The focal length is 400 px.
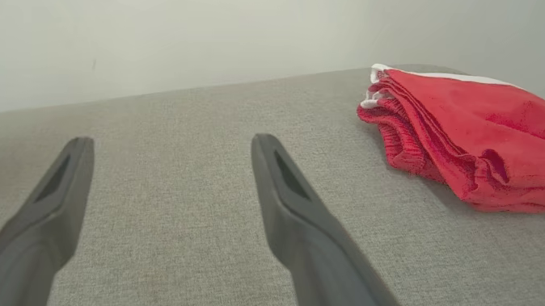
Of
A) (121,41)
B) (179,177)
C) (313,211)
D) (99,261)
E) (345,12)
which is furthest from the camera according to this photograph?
(345,12)

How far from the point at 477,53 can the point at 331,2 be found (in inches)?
10.53

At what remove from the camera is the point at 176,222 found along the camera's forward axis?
0.858 ft

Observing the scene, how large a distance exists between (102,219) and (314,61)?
0.480 m

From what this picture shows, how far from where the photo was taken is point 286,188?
0.303ft

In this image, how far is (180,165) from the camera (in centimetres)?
31.5

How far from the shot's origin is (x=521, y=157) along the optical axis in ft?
0.875

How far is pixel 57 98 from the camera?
0.592 meters

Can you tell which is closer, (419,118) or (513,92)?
(419,118)

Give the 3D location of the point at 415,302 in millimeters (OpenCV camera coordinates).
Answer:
(74, 79, 229)

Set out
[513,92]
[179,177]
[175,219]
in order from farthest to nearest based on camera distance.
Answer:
1. [513,92]
2. [179,177]
3. [175,219]

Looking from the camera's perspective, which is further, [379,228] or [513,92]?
[513,92]

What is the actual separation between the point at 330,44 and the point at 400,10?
0.376ft

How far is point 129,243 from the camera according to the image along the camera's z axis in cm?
24.3

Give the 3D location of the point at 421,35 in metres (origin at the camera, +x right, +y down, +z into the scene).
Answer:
(0.232, -0.189, 0.673)

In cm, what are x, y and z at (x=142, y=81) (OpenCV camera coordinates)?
(-20.8, -11.8, 60.9)

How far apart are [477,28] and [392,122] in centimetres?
46.3

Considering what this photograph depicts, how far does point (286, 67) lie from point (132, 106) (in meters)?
0.302

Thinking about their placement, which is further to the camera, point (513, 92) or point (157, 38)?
point (157, 38)

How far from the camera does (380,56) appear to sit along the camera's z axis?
677mm

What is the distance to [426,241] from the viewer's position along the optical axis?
263 millimetres

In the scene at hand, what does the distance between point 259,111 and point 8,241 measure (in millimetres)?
344

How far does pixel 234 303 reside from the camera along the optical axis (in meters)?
0.218
